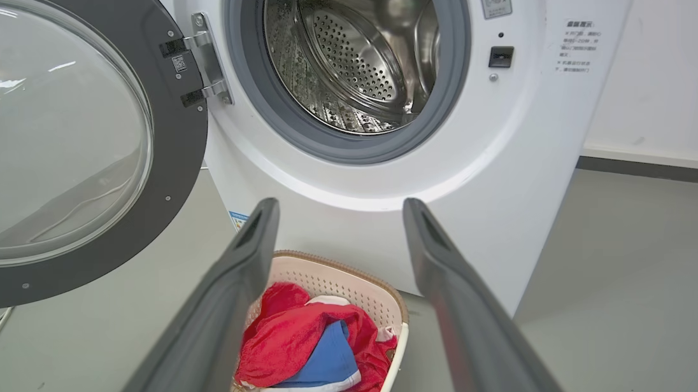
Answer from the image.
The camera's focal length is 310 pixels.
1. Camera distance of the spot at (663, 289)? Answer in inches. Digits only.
24.6
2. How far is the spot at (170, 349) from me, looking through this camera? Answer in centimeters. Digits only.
6.0
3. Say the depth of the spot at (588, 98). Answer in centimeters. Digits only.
31.4
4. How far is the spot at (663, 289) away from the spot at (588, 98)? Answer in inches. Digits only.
22.5
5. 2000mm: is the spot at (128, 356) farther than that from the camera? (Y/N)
N.
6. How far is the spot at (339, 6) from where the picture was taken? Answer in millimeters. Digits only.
724
